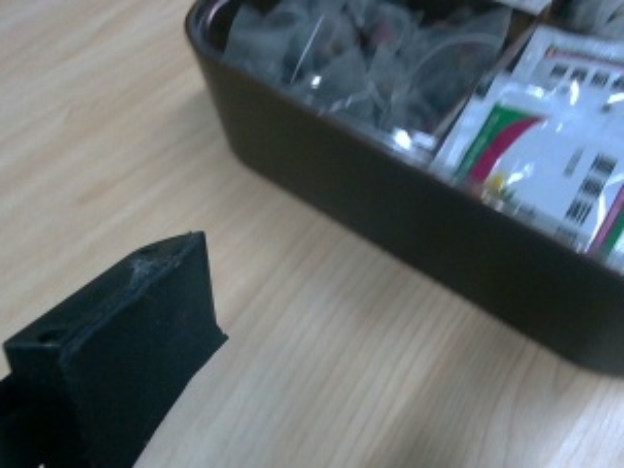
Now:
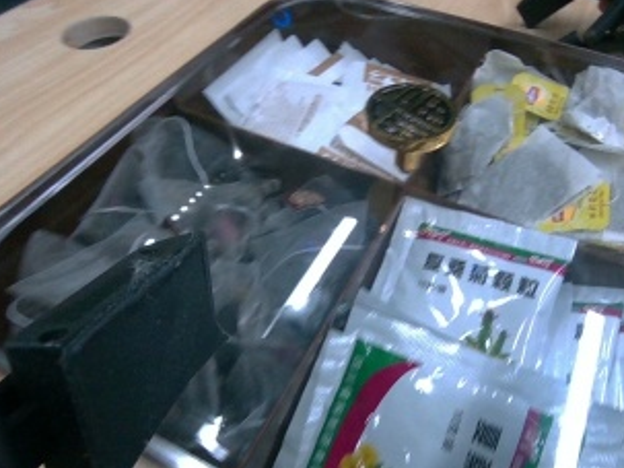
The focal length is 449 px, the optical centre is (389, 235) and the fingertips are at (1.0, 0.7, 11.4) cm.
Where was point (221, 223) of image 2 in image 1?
[383, 23]
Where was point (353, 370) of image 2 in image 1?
[490, 124]
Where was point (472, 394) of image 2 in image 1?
[593, 137]
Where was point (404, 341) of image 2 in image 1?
[537, 104]
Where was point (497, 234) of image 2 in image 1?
[619, 53]
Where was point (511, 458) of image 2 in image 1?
[622, 184]
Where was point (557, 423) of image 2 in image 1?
out of view
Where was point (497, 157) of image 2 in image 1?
[620, 10]
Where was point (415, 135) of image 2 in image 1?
out of view
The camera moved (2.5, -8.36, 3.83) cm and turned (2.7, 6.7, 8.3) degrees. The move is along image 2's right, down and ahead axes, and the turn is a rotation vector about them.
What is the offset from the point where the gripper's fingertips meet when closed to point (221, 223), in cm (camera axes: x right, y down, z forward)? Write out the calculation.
Match in image 1: (383, 23)
Lens distortion: small
Without the rotation = (383, 23) rotated by (-2.7, -6.7, -8.3) degrees = (302, 53)
Disparity in y = 53 - 223 = -170 px
Pixels from centre = 53 - 235 = -182 px
Depth = (focal length × move down - pixels from centre × move ahead) / disparity = (449 × (-8.36) - (-182) × 3.83) / (-170) = (-3753.64 - (-697.06)) / (-170) = -3056.58 / (-170) = 18.0 cm
Right of the camera = (x - centre x) × depth / focal length = (221 - 389) × 18.0 / 449 = -6.7 cm
Down from the camera = (y - centre y) × depth / focal length = (223 - 235) × 18.0 / 449 = -0.5 cm
From the fingertips = (right, down, depth) - fingertips = (-6.7, -0.5, 18.0) - (1.0, 0.7, 11.4) = (-7.7, -1.2, 6.6) cm
Between the fingers? no
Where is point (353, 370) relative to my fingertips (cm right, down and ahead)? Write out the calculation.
Match in image 1: (490, 124)
Lens distortion: small
Without the rotation = (490, 124) rotated by (-2.7, -6.7, -8.3) degrees = (420, 139)
Disparity in y = 139 - 370 = -231 px
Pixels from centre = 139 - 235 = -96 px
Depth = (focal length × move down - pixels from centre × move ahead) / disparity = (449 × (-8.36) - (-96) × 3.83) / (-231) = (-3753.64 - (-367.68)) / (-231) = -3385.96 / (-231) = 14.7 cm
Right of the camera = (x - centre x) × depth / focal length = (353 - 389) × 14.7 / 449 = -1.2 cm
Down from the camera = (y - centre y) × depth / focal length = (370 - 235) × 14.7 / 449 = 4.4 cm
From the fingertips = (right, down, depth) - fingertips = (-1.2, 4.4, 14.7) - (1.0, 0.7, 11.4) = (-2.2, 3.7, 3.3) cm
Between the fingers? no
